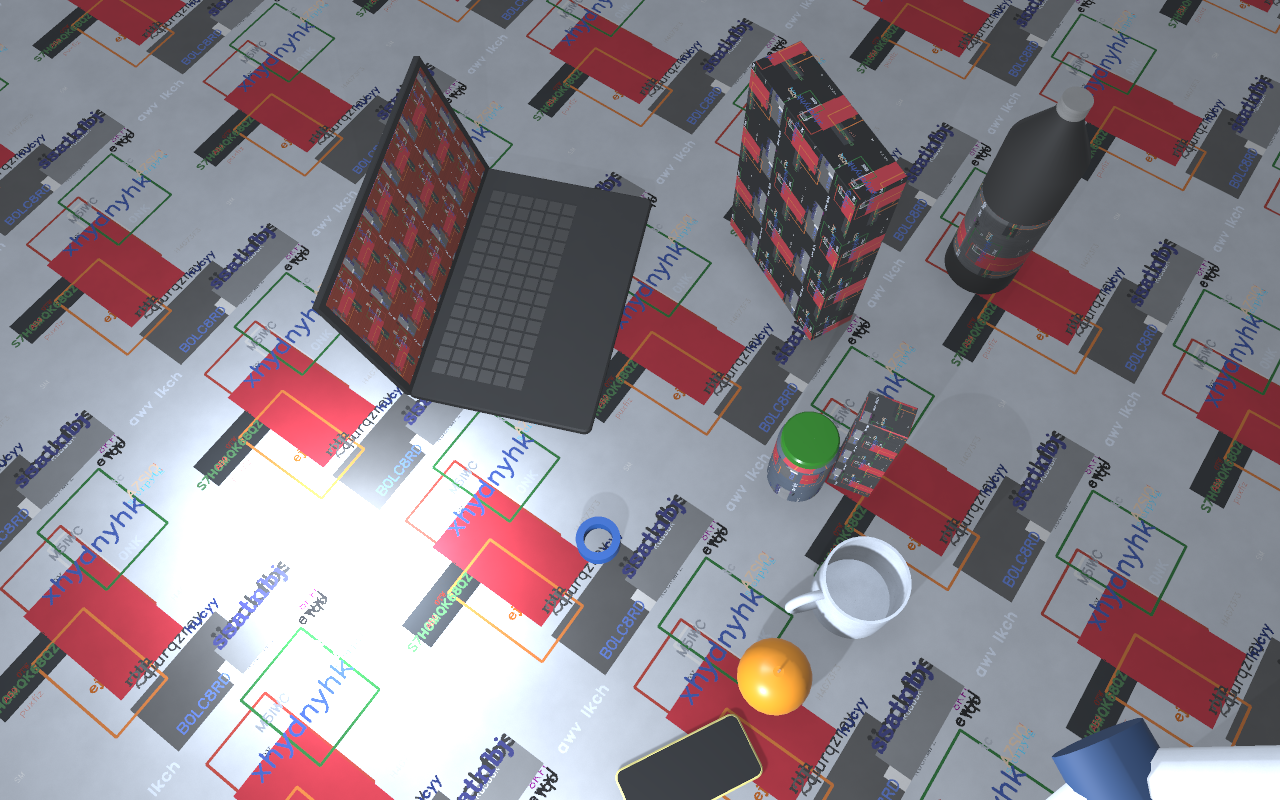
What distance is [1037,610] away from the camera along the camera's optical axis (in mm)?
1083

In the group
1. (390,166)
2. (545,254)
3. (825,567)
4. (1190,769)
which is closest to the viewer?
(1190,769)

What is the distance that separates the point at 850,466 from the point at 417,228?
56.0 cm

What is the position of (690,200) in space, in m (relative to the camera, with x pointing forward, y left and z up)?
(1.290, -0.065, 0.258)

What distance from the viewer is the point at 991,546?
1.111 metres

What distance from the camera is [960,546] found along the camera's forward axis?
1.111 meters

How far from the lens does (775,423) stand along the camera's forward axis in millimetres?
1170

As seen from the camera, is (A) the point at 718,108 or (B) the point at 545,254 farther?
(A) the point at 718,108

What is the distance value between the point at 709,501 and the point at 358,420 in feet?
1.389

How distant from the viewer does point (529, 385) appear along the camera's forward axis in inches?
46.39

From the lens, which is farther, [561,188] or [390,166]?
[561,188]

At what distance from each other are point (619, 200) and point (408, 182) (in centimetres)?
27.9

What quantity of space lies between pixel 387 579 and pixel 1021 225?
79.8 cm

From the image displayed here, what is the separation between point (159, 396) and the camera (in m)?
1.190

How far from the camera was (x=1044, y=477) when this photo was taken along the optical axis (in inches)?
44.93

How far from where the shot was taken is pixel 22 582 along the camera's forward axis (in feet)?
3.625

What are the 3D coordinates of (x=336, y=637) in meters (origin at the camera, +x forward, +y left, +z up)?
(1.078, 0.328, -0.257)
